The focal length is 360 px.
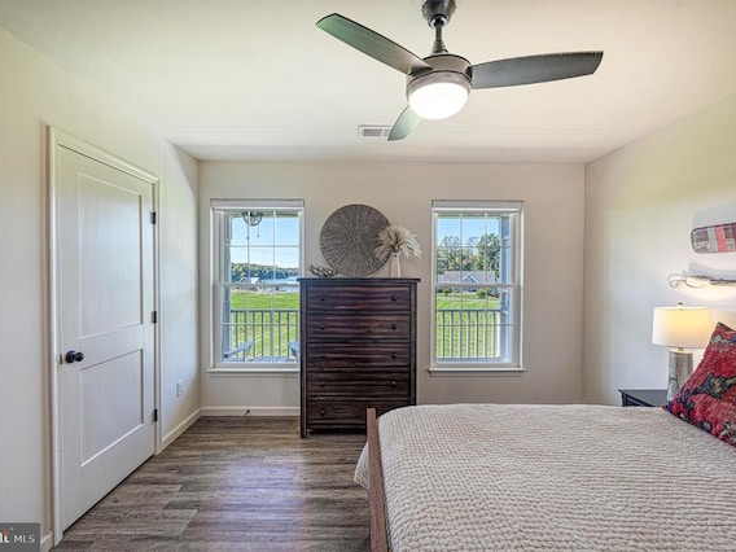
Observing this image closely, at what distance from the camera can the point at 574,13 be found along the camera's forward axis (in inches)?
58.9

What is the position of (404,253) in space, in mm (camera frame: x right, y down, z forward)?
(347, -213, 3358)

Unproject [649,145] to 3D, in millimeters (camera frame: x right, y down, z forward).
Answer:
(2195, -1014, 2785)

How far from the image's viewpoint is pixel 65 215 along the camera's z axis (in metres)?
1.94

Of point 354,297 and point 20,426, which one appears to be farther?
point 354,297

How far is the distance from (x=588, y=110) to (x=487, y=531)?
2.58m

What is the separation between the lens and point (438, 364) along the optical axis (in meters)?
3.60

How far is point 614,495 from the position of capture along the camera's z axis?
1.12 meters

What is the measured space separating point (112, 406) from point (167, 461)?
70cm

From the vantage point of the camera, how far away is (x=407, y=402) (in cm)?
310

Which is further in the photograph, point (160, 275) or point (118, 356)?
point (160, 275)

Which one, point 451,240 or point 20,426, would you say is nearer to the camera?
point 20,426

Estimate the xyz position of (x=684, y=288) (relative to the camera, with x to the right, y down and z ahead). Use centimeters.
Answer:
(217, 9, 245)

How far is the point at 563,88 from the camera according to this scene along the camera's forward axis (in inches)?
83.3

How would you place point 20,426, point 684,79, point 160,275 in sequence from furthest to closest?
point 160,275 → point 684,79 → point 20,426

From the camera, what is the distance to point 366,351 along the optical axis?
3.10 meters

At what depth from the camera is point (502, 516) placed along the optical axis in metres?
1.01

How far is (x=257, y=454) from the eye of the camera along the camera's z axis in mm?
2830

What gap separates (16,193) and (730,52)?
3.53m

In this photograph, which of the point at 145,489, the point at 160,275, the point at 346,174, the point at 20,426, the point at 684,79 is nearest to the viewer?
the point at 20,426

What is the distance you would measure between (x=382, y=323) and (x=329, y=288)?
21.9 inches

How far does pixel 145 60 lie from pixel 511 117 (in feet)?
7.45

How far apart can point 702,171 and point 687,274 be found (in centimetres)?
68
